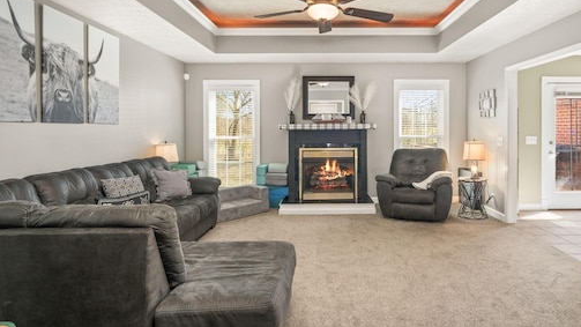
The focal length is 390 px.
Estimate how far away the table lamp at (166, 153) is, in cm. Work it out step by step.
Endpoints: (153, 152), (178, 152)
True span ≈ 35.4 cm
Span in the image = 178 − 153 = 25 px
Depth = focal length × true span ÷ span in the image = 390 × 35.4 ÷ 25 = 552.2 cm
